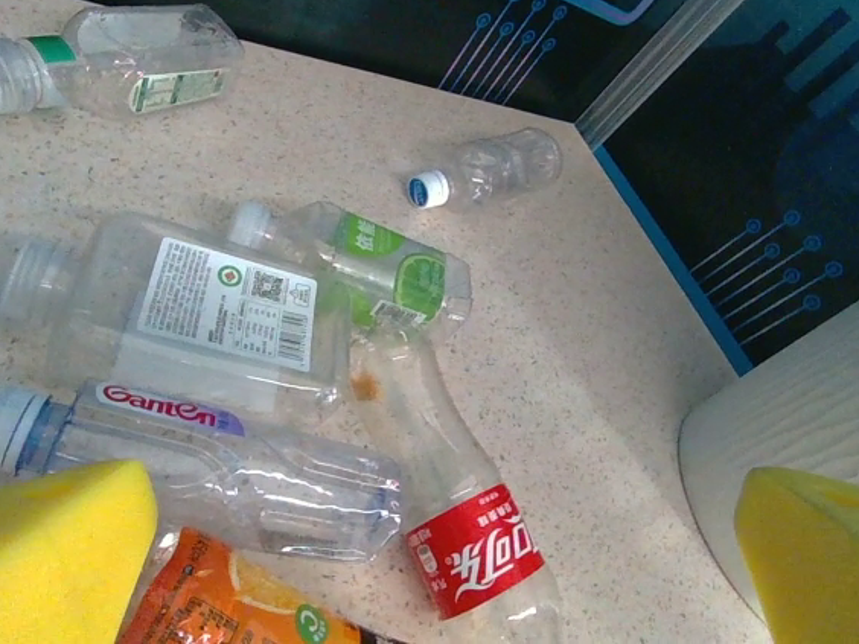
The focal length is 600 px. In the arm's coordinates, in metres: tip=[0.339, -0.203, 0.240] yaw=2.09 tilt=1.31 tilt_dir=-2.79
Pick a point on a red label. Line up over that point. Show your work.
Red label: at (474, 551)
Spot straight below the gripper: below the image
Gap right in the image ~ 0.126 m
Gap up in the image ~ 0.069 m
Image right, in the arm's axes = (cos(yaw), sin(yaw)) = (cos(2.09), sin(2.09)) = (-0.496, 0.868)
Image up, in the arm's axes = (-sin(yaw), cos(yaw)) = (-0.868, -0.496)
Move = gap right * image right + gap up * image up = 0.126 * (-0.496, 0.868) + 0.069 * (-0.868, -0.496) = (-0.122, 0.075) m
Target = tip + move = (0.339, -0.203) + (-0.122, 0.075) = (0.217, -0.128) m
Length of the move = sqrt((-0.122)**2 + 0.075**2) = 0.143 m
Already lined up (within 0.02 m)? 0.143 >= 0.02, so no
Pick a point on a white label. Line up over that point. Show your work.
White label: at (213, 300)
Spot straight below the gripper: below the image
Gap right in the image ~ -0.030 m
Gap up in the image ~ 0.160 m
Image right, in the arm's axes = (cos(yaw), sin(yaw)) = (cos(2.09), sin(2.09)) = (-0.496, 0.868)
Image up, in the arm's axes = (-sin(yaw), cos(yaw)) = (-0.868, -0.496)
Move = gap right * image right + gap up * image up = -0.030 * (-0.496, 0.868) + 0.160 * (-0.868, -0.496) = (-0.124, -0.105) m
Target = tip + move = (0.339, -0.203) + (-0.124, -0.105) = (0.215, -0.308) m
Length of the move = sqrt((-0.124)**2 + (-0.105)**2) = 0.162 m
Already lined up (within 0.02 m)? 0.162 >= 0.02, so no
